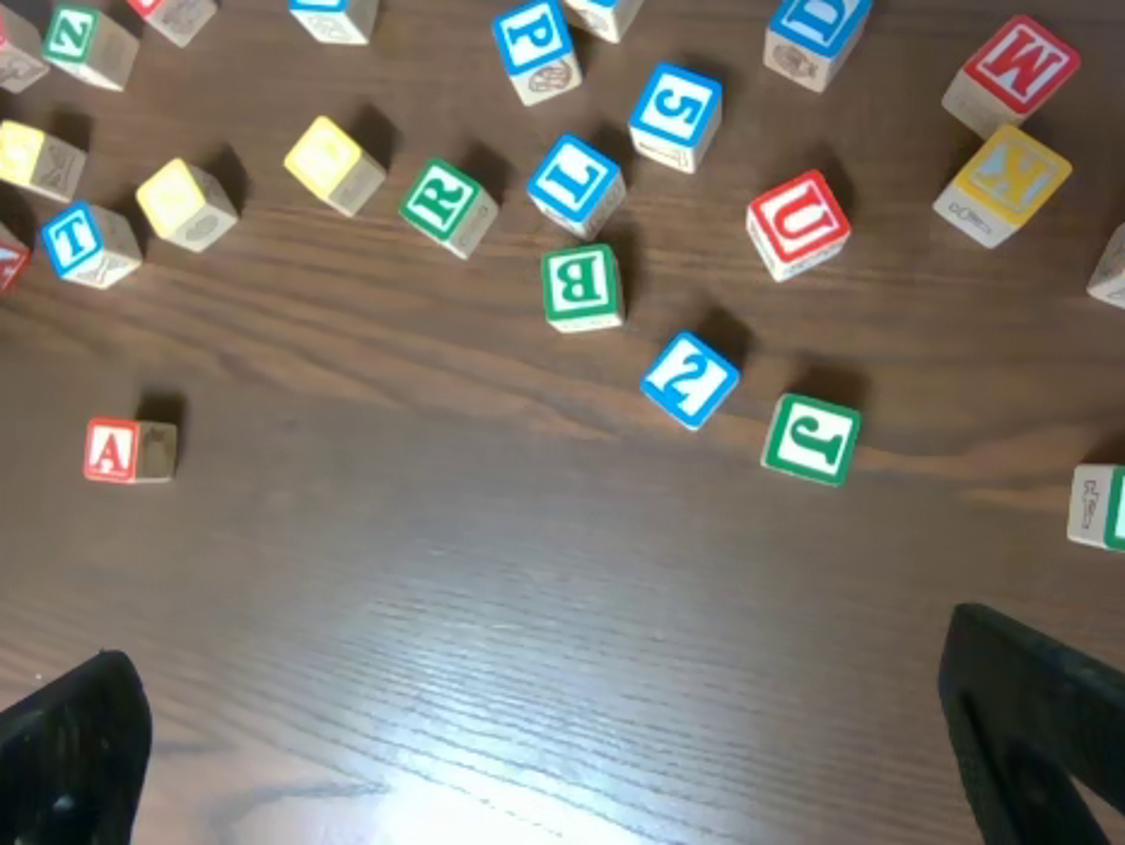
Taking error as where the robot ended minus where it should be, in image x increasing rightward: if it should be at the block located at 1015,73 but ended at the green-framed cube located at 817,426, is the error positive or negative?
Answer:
negative
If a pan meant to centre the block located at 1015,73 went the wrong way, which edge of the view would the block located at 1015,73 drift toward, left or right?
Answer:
right
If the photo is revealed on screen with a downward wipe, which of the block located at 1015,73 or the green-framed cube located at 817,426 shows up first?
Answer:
the block
